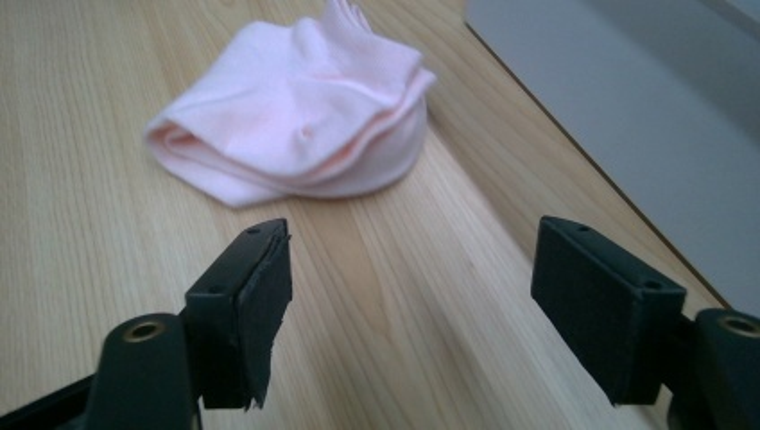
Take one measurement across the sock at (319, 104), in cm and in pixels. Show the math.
Actual size ≈ 8.8 cm
Edge pixels: (223, 201), (385, 39)
Size in pixels = √((385 - 223)² + (201 - 39)²) = 229 px
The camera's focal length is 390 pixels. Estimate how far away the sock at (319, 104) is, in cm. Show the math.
Distance from the camera = focal length × actual size / size in pixels = 390 × 8.8 / 229 = 15.0 cm
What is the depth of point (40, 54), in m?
0.188
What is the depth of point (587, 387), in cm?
12.2
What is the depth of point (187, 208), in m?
0.149
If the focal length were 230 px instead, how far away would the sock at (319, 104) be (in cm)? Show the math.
Distance from the camera = focal length × actual size / size in pixels = 230 × 8.8 / 229 = 8.8 cm
